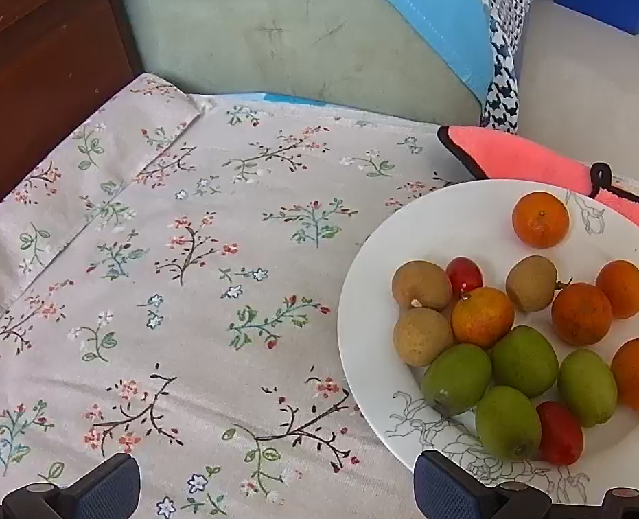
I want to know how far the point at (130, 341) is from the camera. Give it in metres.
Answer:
Somewhere near 0.266 m.
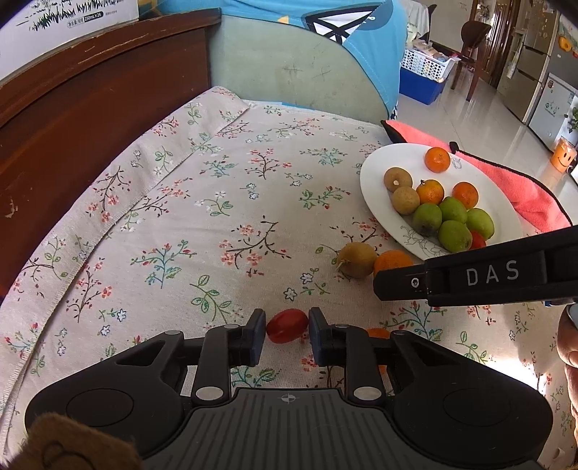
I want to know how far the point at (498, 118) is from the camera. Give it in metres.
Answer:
Somewhere near 1.621 m.
